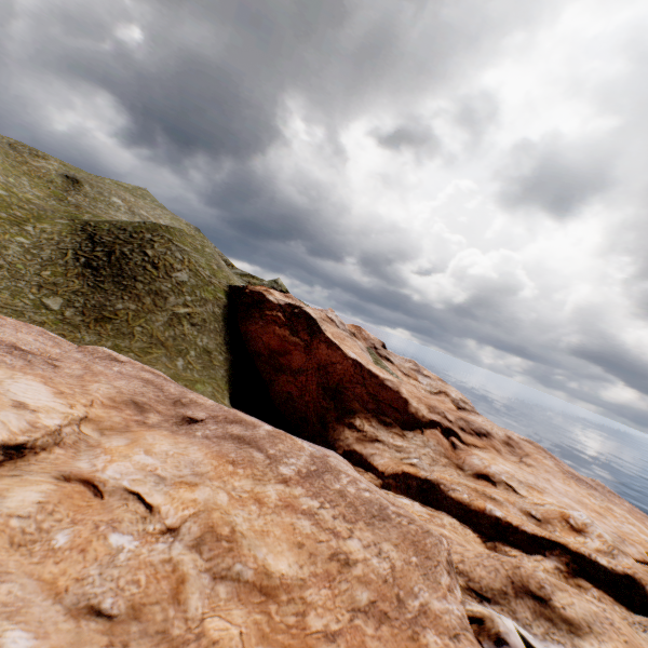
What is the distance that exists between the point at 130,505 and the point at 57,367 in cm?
977

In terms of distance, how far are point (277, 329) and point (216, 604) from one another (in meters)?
25.7

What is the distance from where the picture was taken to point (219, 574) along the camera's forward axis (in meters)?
11.4

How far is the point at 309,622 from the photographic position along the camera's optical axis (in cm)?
1063

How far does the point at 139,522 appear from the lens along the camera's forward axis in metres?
12.5

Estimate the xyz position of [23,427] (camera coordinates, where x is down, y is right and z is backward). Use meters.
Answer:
(4.10, -11.83, -13.77)

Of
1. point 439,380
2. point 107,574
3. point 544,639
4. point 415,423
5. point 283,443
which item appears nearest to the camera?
point 107,574

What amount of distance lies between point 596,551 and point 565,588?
1034cm

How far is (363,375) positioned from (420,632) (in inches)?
880

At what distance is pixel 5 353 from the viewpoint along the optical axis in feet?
57.6

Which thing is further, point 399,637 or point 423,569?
point 423,569

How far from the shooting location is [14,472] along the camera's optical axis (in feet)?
40.5

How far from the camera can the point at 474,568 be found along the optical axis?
615 inches

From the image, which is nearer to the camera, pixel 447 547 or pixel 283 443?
pixel 447 547

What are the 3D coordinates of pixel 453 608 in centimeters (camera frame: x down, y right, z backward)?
(1032, 468, -1219)

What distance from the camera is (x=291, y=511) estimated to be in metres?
14.6

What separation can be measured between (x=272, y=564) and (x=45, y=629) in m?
6.30

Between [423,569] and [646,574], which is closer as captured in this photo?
[423,569]

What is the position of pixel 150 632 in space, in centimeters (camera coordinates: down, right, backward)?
(835, -467, -926)

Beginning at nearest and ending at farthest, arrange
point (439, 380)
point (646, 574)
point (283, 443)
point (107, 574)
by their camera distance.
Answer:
point (107, 574)
point (283, 443)
point (646, 574)
point (439, 380)

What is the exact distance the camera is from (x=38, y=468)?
42.6 ft

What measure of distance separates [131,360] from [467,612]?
2223 centimetres

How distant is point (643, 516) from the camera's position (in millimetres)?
36467
